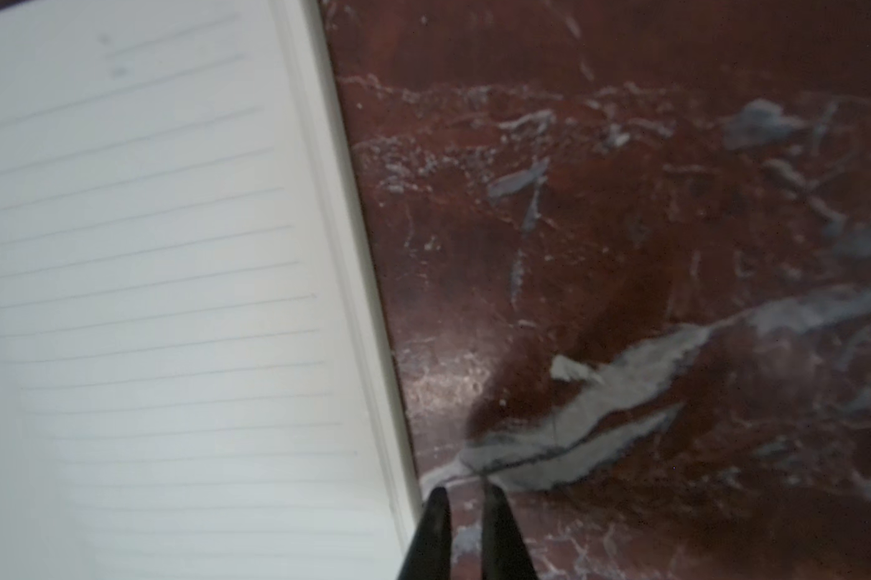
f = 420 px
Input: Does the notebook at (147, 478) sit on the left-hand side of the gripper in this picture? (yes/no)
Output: yes
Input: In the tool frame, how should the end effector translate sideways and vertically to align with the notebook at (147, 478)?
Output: Left by 0.105 meters; down by 0.032 meters.
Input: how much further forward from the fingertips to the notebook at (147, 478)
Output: 0.032 meters.
